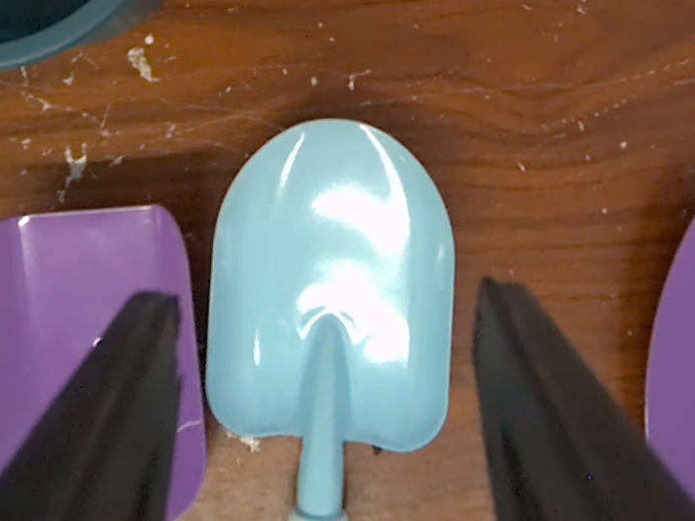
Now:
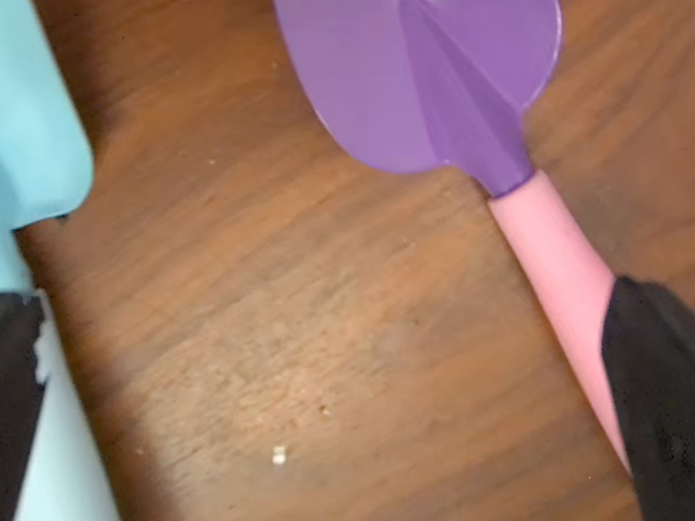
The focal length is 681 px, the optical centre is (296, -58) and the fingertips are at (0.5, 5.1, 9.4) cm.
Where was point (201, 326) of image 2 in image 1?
out of view
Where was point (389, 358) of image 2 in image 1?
out of view
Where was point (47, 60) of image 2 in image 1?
[447, 311]
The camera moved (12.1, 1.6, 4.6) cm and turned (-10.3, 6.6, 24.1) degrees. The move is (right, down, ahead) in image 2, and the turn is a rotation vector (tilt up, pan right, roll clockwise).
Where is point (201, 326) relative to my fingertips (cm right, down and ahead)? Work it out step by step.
In image 1: out of view, so can't triangulate
Estimated depth ≈ 19.4 cm
Right of the camera ≈ -2.7 cm
Down from the camera ≈ 10.2 cm
From the fingertips = (right, down, depth) - fingertips = (-2.7, 10.2, 19.4) - (0.5, 5.1, 9.4) = (-3.2, 5.1, 10.0) cm
Would closing now pinch that exact spot? no
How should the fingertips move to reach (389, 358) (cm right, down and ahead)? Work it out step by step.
In image 1: out of view, so can't triangulate
Estimated depth ≈ 19.4 cm
Right of the camera ≈ 2.6 cm
Down from the camera ≈ 11.1 cm
From the fingertips = (right, down, depth) - fingertips = (2.6, 11.1, 19.4) - (0.5, 5.1, 9.4) = (2.1, 6.0, 10.0) cm
Would closing now pinch that exact spot? no
